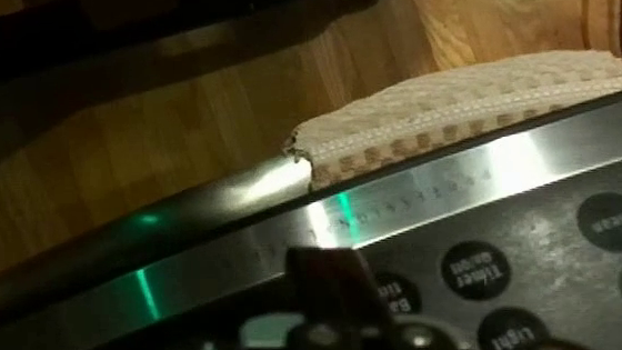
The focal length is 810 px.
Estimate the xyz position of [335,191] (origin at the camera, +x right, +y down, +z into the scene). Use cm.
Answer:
(0.7, 0.5, 24.7)

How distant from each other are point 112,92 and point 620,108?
0.894 meters

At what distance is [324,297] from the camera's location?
0.474 feet

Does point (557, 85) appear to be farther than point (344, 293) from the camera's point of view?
Yes

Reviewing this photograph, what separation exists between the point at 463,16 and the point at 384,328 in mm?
1069

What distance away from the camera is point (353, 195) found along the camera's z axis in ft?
0.807

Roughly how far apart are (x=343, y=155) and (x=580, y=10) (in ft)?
2.926

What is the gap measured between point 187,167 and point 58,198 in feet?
0.586

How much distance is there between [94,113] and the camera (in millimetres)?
1070

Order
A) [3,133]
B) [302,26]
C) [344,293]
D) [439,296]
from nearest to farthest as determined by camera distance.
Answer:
[344,293]
[439,296]
[3,133]
[302,26]

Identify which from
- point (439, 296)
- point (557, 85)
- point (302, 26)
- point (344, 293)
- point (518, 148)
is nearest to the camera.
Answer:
point (344, 293)

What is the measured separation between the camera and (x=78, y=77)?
1.069 m

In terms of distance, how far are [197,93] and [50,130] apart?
0.204 metres

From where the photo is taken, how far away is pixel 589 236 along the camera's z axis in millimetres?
239

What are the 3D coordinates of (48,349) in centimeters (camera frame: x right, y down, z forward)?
(-7.4, 5.0, 22.2)

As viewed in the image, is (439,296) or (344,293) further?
(439,296)

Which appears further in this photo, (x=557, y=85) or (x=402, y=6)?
(x=402, y=6)

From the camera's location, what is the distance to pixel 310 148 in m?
0.391

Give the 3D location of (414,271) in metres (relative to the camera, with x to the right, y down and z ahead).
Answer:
(0.028, 0.027, 0.234)

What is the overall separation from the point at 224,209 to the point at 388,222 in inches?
6.07

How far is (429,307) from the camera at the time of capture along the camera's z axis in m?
0.229

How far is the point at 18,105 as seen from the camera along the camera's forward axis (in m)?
1.054

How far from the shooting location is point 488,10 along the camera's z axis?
1166mm
